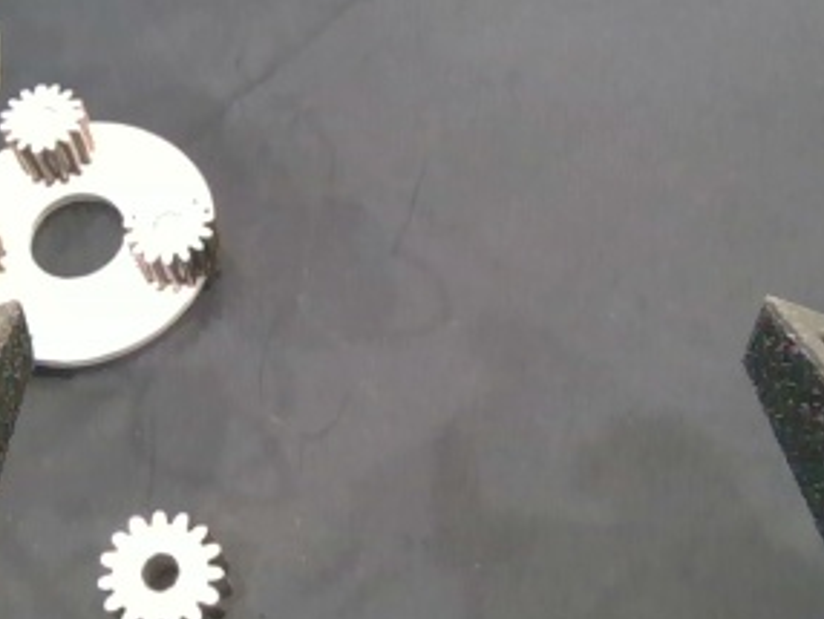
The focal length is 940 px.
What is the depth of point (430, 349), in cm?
44.5
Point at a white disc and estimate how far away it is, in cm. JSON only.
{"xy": [102, 312], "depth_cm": 45.1}
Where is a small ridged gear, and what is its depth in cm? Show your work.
Pixel: (44, 125)
Edges: (32, 87), (63, 180)
Span in pixels = sqrt((63 - 32)**2 + (180 - 87)**2) = 98 px
Real span ~ 4.7 cm
Distance from the camera = focal length * real span / span in pixels = 940 * 4.7 / 98 = 45.1 cm
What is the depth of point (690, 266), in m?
0.457
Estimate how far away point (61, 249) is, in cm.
47.2
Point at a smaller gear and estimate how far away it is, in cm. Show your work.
Pixel: (165, 568)
Edges: (105, 574), (223, 574)
Span in pixels = 223 - 105 = 118 px
Real span ~ 5.1 cm
Distance from the camera = focal length * real span / span in pixels = 940 * 5.1 / 118 = 40.6 cm
